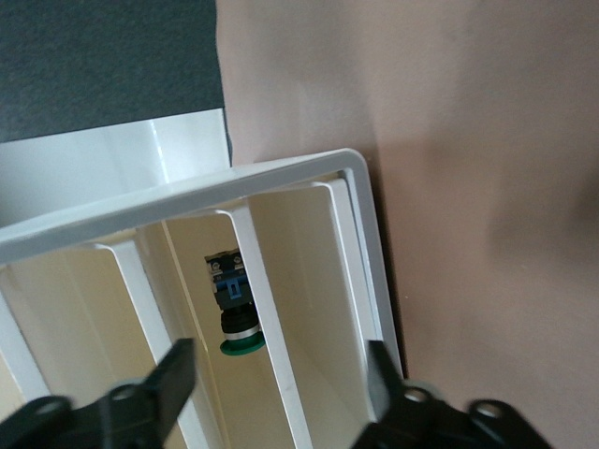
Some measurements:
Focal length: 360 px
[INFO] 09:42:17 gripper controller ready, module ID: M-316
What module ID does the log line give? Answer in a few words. M-316
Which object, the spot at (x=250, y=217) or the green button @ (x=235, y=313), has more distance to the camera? the green button @ (x=235, y=313)
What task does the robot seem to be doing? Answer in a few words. Picking or placing a part in a divided bin
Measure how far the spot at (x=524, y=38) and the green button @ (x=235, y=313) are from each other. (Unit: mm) 239 mm
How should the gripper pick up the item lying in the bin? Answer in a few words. Grip its sides gently, avoiding the dividers
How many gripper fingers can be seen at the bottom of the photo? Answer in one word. Two
